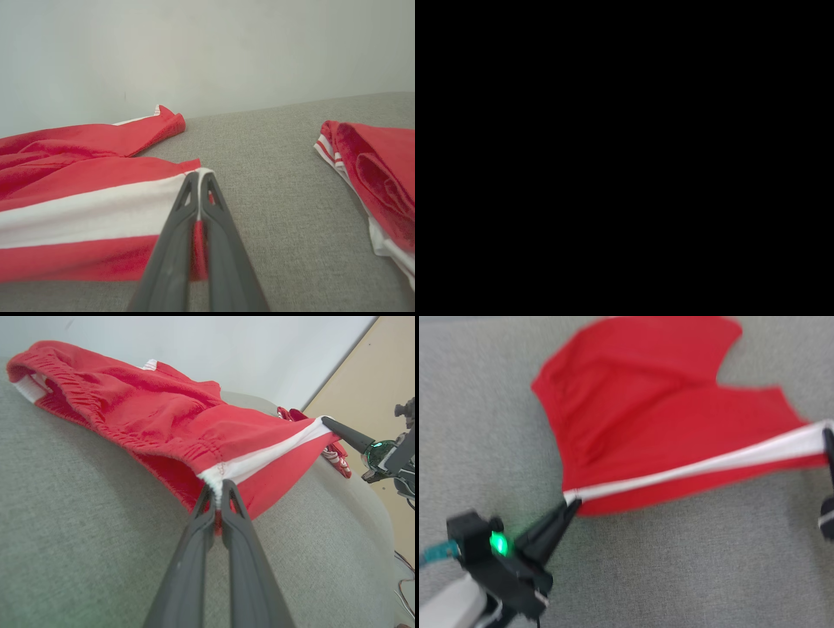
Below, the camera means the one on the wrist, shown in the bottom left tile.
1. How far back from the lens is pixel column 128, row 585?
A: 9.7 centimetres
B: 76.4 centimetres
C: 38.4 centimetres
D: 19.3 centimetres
A
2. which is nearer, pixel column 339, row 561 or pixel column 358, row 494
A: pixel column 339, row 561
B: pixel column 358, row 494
A
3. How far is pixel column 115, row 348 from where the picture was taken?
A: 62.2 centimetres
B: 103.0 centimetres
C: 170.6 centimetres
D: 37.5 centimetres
D
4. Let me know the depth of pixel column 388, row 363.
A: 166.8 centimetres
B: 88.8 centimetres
B
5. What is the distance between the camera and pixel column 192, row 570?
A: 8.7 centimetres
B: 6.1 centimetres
B
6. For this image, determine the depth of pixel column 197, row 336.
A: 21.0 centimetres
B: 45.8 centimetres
B
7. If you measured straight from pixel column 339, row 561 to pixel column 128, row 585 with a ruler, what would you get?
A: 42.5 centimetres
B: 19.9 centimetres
B
